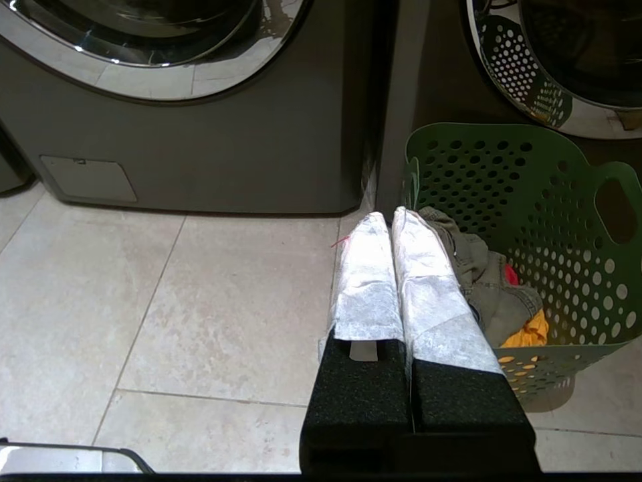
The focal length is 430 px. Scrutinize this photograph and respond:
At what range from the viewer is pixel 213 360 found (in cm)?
78.5

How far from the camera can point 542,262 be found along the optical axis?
0.73 metres

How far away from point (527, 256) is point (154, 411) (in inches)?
27.92

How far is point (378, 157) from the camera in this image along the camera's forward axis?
0.85 m

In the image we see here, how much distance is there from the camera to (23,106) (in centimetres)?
79.9

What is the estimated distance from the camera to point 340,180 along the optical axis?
892 millimetres

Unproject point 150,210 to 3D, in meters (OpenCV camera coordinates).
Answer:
(-0.383, -0.068, 1.005)

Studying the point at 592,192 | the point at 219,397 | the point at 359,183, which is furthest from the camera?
the point at 359,183

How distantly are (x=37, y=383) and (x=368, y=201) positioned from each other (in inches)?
28.39

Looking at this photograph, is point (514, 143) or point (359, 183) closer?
point (514, 143)

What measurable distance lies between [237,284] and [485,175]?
52.0 cm

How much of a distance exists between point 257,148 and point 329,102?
0.17 meters

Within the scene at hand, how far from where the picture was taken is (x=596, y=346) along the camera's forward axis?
465mm

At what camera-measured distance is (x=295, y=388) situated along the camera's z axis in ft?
2.46

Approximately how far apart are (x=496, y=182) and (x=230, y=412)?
611 mm

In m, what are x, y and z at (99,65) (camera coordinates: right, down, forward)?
(-0.352, -0.281, 0.718)

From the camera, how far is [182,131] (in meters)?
0.81

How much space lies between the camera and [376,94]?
2.541 feet

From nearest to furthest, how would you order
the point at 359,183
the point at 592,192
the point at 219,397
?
the point at 592,192, the point at 219,397, the point at 359,183

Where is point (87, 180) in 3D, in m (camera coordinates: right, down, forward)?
(-0.484, -0.126, 0.935)

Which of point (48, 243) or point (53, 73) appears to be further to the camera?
point (48, 243)

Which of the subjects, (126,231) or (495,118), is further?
(126,231)

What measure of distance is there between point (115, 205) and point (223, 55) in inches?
18.70
